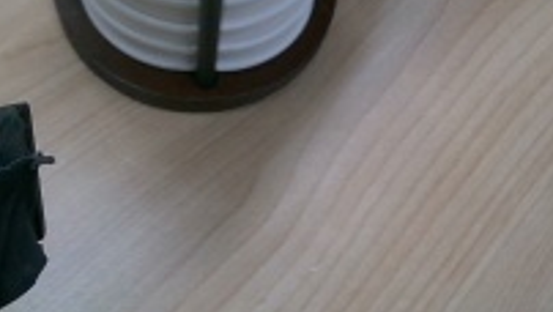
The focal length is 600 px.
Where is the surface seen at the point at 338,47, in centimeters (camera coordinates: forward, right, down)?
(23.1, 2.4, -4.2)

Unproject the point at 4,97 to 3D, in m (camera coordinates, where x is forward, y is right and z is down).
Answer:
(0.205, -0.096, -0.021)

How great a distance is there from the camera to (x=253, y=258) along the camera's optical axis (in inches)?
7.76

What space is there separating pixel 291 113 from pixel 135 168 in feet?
0.194

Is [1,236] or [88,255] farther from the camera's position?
[88,255]

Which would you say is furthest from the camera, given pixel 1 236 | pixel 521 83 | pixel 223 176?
pixel 521 83

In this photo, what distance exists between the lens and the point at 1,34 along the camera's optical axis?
21.3 cm

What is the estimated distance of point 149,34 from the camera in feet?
0.597

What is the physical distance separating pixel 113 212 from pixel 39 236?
105 mm

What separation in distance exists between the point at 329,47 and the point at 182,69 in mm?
62

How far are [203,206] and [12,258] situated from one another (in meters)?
0.117

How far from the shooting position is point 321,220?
0.673 feet

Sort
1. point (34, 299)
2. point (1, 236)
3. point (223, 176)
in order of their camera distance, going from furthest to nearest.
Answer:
point (223, 176) > point (34, 299) > point (1, 236)

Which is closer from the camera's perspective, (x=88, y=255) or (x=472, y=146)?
(x=88, y=255)

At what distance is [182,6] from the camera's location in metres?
0.162

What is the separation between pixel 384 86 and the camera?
228 millimetres

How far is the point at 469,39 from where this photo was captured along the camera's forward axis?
9.49 inches

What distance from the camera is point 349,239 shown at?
20.4 cm

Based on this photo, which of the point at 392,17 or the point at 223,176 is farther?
the point at 392,17

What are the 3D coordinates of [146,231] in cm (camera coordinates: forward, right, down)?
(19.5, -4.3, 2.4)

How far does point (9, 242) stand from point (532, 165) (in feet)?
0.638

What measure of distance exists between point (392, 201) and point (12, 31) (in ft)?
0.496

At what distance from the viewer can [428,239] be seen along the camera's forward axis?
20.8 centimetres
